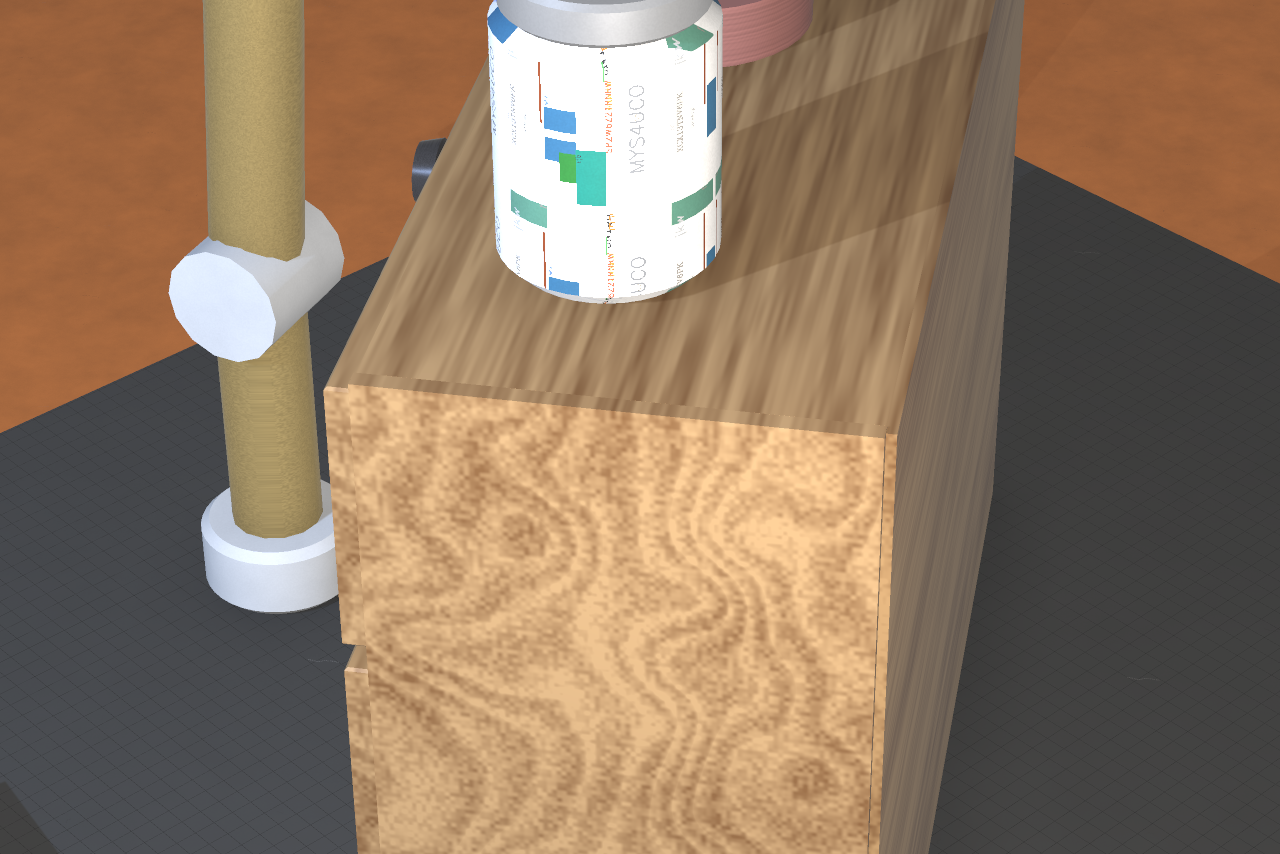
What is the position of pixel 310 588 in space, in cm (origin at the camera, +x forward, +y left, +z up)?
(149.6, 15.1, -7.4)

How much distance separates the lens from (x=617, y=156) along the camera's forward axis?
103.0 cm

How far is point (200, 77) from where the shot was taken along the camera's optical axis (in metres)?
3.305

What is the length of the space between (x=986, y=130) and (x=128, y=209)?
6.307 feet

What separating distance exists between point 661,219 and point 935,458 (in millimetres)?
179

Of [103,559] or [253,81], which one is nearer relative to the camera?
[253,81]

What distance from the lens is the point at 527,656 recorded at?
3.529 feet

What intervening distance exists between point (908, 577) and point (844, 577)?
0.253 ft

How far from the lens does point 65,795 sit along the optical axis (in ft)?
4.592

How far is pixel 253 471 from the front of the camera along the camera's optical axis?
58.04 inches

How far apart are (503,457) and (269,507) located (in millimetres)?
470

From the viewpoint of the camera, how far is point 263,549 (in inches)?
58.53

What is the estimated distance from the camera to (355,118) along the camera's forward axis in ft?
10.602

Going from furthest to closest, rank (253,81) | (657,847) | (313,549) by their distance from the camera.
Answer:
(313,549) > (253,81) > (657,847)

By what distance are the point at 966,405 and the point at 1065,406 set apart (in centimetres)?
33.4

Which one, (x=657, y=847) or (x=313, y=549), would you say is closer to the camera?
(x=657, y=847)

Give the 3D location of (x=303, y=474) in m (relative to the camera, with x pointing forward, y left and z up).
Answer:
(1.482, 0.153, -0.022)

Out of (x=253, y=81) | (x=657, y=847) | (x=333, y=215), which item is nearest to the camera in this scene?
(x=657, y=847)

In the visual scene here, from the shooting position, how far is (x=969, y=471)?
1.381 m

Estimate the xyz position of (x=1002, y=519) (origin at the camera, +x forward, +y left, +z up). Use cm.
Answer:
(156.1, -17.3, -4.4)

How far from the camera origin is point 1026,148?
3.171 metres

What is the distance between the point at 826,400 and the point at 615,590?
0.096 meters
